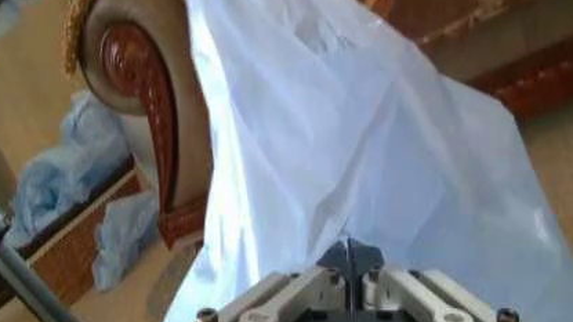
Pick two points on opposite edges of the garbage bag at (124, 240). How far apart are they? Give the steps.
True size ≈ 17.6 cm
Endpoints: (95, 239), (150, 242)
Apparent size = √((150 - 95)² + (242 - 239)²) = 55 px
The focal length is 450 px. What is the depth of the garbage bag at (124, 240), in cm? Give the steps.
Depth = focal length · true size / apparent size = 450 · 17.6 / 55 = 144.0 cm
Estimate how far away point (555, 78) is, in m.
0.84
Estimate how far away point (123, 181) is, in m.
1.62
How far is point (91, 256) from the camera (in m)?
1.53
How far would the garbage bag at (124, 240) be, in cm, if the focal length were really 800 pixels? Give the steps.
Depth = focal length · true size / apparent size = 800 · 17.6 / 55 = 256.0 cm
